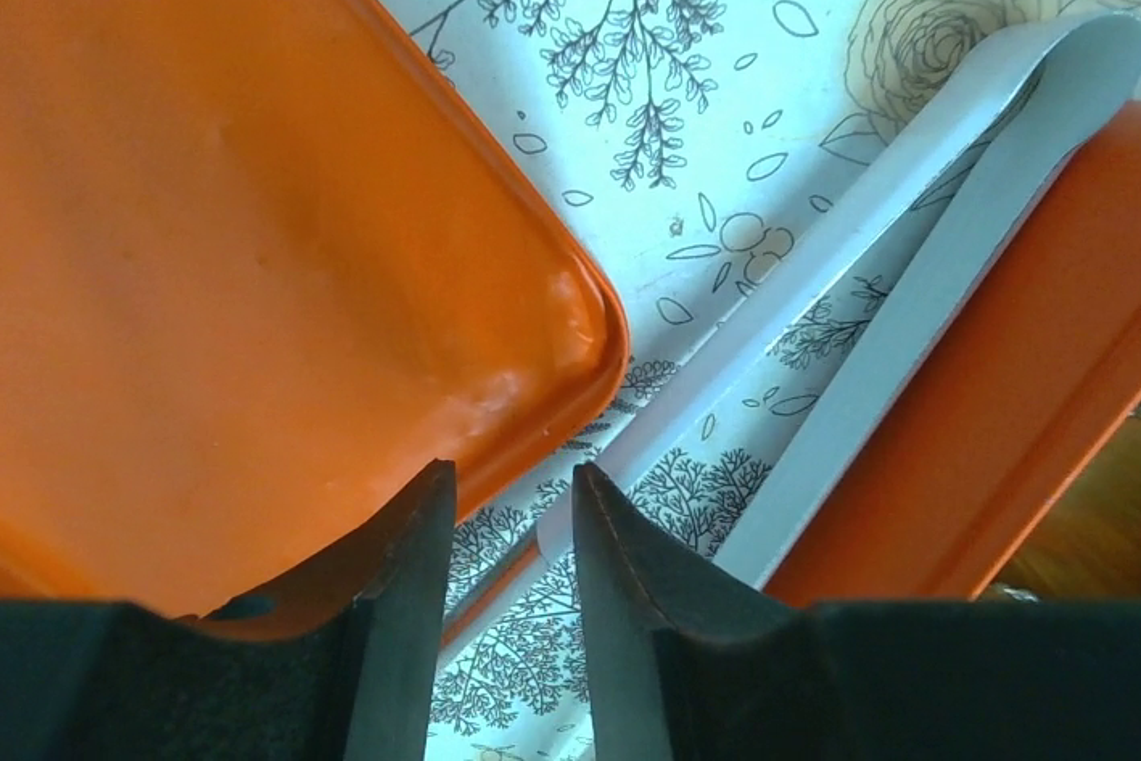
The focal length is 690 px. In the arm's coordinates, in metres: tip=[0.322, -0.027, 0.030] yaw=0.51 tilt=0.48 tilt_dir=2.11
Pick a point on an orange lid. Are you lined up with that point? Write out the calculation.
Orange lid: pixel (224, 293)
Going straight down, the gripper lands at: (517, 423)
Offset right in the image ≈ -0.067 m
Offset up in the image ≈ 0.033 m
Image right, in the arm's axes = (cos(yaw), sin(yaw)) = (cos(0.51), sin(0.51)) = (0.873, 0.488)
Image up, in the arm's axes = (-sin(yaw), cos(yaw)) = (-0.488, 0.873)
Move = offset right * image right + offset up * image up = -0.067 * (0.873, 0.488) + 0.033 * (-0.488, 0.873) = (-0.075, -0.004) m
New position = tip + move = (0.322, -0.027) + (-0.075, -0.004) = (0.247, -0.031) m
Length of the move = sqrt((-0.075)^2 + (-0.004)^2) = 0.075 m
Lined up (within 0.02 m)? 0.075 >= 0.02, so no
